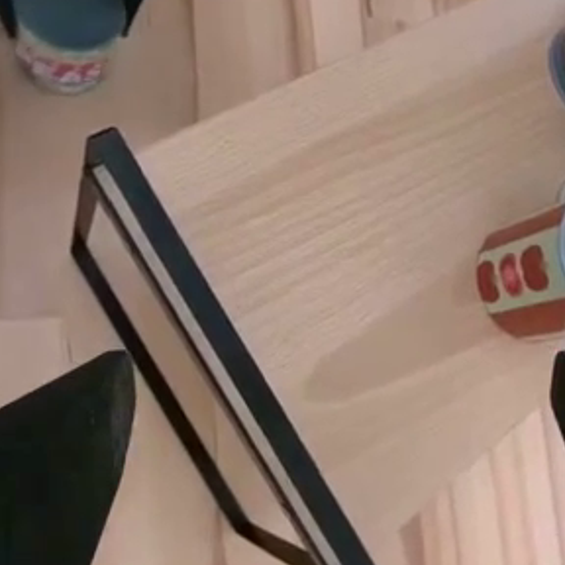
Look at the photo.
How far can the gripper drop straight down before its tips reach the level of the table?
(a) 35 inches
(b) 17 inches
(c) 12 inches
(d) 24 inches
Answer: c
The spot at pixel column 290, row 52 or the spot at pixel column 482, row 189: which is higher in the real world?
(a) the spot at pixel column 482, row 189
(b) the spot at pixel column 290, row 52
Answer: a
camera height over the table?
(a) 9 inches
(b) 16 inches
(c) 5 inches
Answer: b
